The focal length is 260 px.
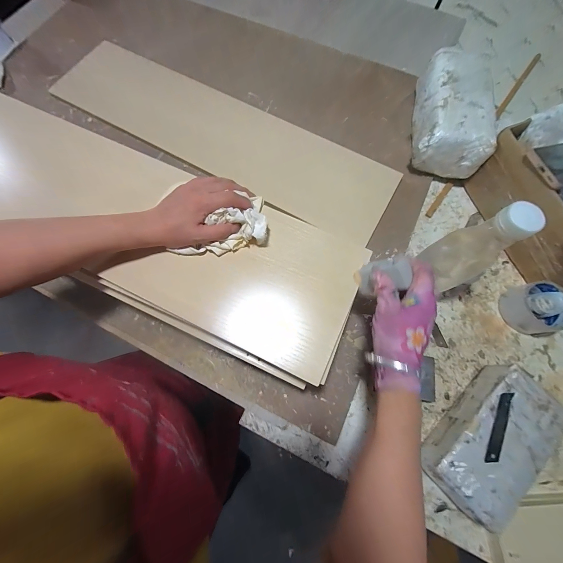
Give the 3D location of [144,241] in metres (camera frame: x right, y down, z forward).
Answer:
(-0.174, -0.051, 0.329)

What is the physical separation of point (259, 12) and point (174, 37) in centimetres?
26.1

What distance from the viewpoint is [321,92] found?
61.6 centimetres

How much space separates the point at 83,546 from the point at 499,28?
126.0 cm

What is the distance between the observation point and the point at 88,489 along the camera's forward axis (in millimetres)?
182

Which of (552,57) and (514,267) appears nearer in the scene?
(514,267)

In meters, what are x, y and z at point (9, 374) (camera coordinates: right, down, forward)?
(-0.217, 0.074, 0.206)

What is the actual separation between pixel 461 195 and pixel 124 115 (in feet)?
2.60

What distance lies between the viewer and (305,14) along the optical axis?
2.372ft

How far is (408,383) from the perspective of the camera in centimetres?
25.7

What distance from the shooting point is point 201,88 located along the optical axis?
61.0cm

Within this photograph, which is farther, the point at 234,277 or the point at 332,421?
the point at 234,277

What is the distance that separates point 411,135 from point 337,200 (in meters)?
0.22

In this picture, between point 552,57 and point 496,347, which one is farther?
point 552,57

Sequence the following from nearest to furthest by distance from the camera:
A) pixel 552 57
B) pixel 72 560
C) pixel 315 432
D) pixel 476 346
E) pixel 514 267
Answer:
pixel 72 560 → pixel 315 432 → pixel 476 346 → pixel 514 267 → pixel 552 57

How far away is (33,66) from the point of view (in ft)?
2.24

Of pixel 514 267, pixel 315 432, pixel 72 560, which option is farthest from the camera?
pixel 514 267

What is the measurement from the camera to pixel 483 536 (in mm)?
378

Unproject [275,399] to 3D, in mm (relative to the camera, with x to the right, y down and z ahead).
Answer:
(-10, 189, 414)

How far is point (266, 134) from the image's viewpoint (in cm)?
56.6

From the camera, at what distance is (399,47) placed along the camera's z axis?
2.377ft

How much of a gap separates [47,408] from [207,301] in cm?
46.9

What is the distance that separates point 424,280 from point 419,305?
0.03m
